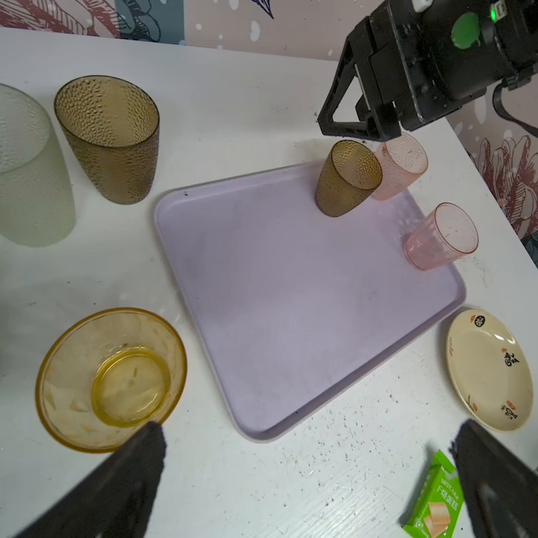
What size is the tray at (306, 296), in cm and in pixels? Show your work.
True span ≈ 27.4 cm
Edge pixels: (274, 170), (359, 378)
Span in the image = √((359 − 274)² + (378 − 170)²) = 225 px
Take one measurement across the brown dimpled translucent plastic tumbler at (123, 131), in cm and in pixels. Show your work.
True span ≈ 7.7 cm
Edge pixels: (75, 155), (158, 114)
Span in the image = √((158 − 75)² + (155 − 114)²) = 93 px
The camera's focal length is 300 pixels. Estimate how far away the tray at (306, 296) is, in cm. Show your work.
Distance = focal length × true span ÷ span in the image = 300 × 27.4 ÷ 225 = 36.5 cm
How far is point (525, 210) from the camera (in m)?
0.636
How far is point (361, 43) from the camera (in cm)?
18.7
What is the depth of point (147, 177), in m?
0.306
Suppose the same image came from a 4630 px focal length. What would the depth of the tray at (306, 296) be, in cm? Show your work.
Distance = focal length × true span ÷ span in the image = 4630 × 27.4 ÷ 225 = 563.8 cm
